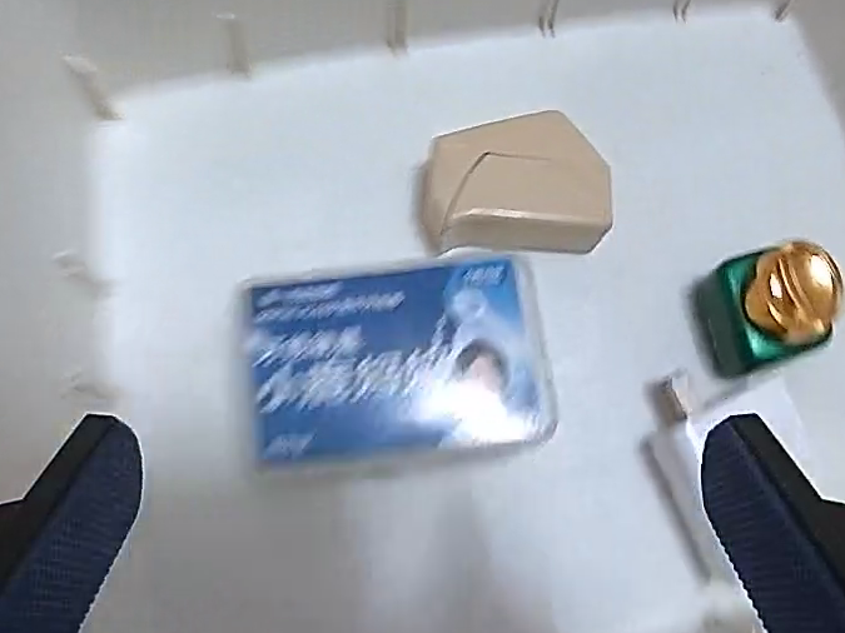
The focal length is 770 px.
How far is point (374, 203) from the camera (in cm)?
26.4
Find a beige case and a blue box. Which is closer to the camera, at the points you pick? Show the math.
Beige case: pixel (520, 183), depth ≈ 24.2 cm
Blue box: pixel (428, 358), depth ≈ 21.2 cm
Comparison: 21.2 < 24.2
Answer: blue box
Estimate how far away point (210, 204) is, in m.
0.261
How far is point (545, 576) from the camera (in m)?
0.220
